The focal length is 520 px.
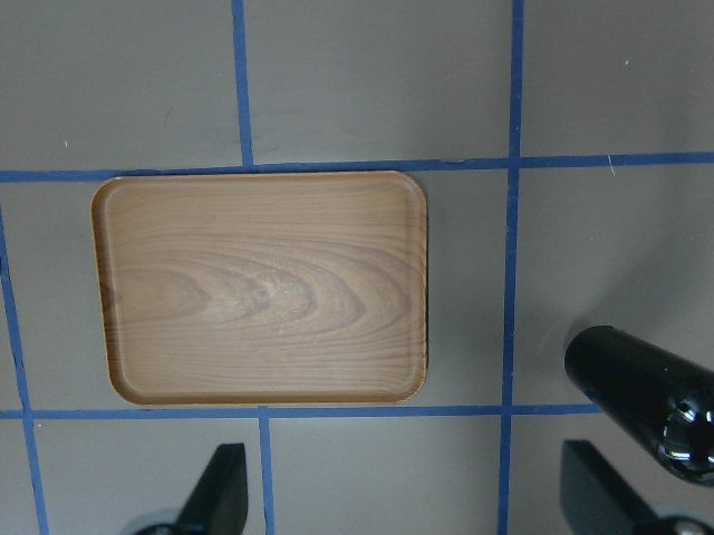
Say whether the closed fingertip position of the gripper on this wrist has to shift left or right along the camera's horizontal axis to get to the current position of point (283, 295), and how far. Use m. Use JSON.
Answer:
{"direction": "left", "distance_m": 0.086}

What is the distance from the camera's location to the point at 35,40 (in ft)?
1.518

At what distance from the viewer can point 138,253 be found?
49.4 cm

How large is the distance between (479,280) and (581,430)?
18.8 cm

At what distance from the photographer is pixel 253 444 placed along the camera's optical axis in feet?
1.732

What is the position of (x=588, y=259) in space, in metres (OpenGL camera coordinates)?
(0.215, 0.010, -0.487)

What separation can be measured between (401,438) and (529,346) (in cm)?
15.8

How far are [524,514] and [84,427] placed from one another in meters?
0.463

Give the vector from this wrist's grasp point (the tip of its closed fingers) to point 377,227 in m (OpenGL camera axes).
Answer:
(0.004, 0.096, -0.324)

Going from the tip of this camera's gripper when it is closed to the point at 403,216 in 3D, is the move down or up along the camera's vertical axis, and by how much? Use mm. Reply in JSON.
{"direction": "up", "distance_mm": 107}

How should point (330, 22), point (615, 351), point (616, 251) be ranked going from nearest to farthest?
point (615, 351) → point (330, 22) → point (616, 251)

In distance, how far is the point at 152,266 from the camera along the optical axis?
49.6 centimetres

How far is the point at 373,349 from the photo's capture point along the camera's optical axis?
1.657ft

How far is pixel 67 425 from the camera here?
1.737ft

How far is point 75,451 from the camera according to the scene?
0.535 meters

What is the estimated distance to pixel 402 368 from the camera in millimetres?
507

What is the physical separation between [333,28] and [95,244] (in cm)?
29.7

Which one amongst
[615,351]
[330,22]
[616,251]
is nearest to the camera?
[615,351]

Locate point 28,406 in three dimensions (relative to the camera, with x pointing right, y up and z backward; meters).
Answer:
(-0.339, -0.140, -0.526)

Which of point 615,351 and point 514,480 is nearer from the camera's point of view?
point 615,351

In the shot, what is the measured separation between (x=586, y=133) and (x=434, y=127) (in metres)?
0.137

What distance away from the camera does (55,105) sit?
0.472 m

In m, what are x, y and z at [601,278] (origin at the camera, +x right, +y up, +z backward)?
(0.229, -0.008, -0.490)

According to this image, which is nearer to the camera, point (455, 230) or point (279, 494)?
point (455, 230)

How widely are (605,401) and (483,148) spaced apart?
9.34 inches

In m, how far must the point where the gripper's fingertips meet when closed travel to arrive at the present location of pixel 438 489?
0.415
